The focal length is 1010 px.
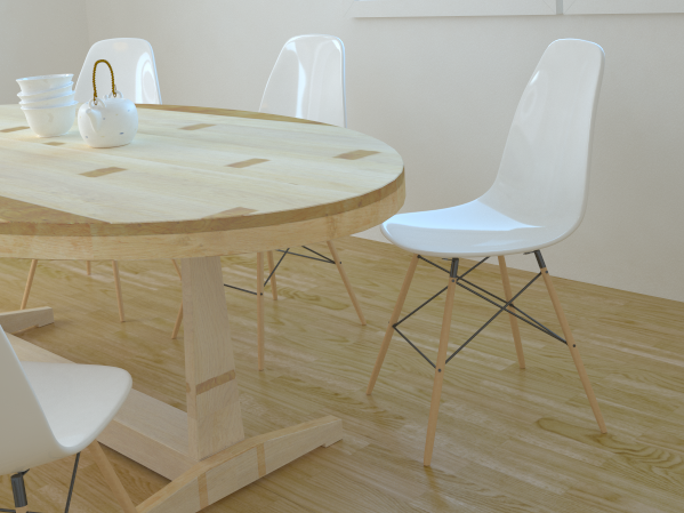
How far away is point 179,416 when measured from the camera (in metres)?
2.44

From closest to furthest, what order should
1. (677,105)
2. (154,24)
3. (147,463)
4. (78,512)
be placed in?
(78,512), (147,463), (677,105), (154,24)

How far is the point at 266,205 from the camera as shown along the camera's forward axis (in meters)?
1.75

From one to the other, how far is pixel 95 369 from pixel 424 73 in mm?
2279

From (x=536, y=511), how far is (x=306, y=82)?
5.06 ft

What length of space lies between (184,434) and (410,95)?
1871 millimetres

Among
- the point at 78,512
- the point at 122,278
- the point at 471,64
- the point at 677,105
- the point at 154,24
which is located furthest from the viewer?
the point at 154,24

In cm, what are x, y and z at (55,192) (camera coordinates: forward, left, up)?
(194, 56, 12)

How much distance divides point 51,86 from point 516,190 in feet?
4.02

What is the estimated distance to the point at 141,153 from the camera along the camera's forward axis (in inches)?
90.2

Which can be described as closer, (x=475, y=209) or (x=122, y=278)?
(x=475, y=209)

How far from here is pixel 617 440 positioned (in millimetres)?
2449

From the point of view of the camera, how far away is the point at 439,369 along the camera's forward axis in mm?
2362

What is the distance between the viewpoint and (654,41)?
3103 mm

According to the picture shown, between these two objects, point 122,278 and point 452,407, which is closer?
point 452,407

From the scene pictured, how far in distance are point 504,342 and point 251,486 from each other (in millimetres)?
1022

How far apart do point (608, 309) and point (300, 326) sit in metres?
0.95

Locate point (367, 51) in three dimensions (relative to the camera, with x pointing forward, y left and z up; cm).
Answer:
(388, -10, 79)

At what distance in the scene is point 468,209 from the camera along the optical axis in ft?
8.71

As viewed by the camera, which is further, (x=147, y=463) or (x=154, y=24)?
(x=154, y=24)

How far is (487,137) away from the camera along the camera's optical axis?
361 centimetres

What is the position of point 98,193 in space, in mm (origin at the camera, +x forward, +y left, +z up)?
(1912, 467, 119)

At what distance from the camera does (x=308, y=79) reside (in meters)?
3.17
